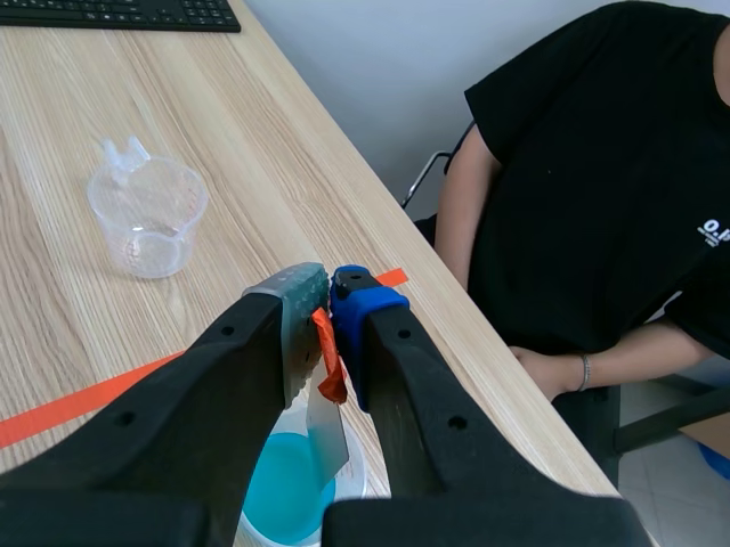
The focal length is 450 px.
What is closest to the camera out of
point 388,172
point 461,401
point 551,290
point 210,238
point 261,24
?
point 461,401

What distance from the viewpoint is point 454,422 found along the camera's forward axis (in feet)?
0.223

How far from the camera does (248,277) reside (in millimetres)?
468

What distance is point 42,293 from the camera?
38.9 centimetres

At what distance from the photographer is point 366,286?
0.110m

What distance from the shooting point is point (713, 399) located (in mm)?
1044

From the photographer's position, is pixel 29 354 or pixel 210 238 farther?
pixel 210 238

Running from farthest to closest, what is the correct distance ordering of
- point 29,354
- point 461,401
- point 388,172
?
point 388,172 > point 29,354 > point 461,401

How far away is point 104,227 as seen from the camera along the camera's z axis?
36.2 cm

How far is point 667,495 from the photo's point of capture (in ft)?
4.515

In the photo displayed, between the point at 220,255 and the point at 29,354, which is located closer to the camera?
the point at 29,354

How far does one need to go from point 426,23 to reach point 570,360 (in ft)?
2.058

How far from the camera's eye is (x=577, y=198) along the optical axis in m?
0.625

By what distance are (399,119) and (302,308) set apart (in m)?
0.902

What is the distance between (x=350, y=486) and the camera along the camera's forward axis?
1.063 ft

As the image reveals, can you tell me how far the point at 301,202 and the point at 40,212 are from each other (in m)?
0.268

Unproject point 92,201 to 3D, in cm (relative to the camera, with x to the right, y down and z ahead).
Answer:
(-22.6, -5.7, 35.8)

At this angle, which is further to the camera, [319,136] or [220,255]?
[319,136]

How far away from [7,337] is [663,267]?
738 mm

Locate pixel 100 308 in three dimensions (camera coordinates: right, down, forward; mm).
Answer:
(-244, 33, 399)

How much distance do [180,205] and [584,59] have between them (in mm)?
546

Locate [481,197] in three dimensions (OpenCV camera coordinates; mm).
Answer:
(180, -121, 734)

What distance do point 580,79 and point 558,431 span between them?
0.455 m
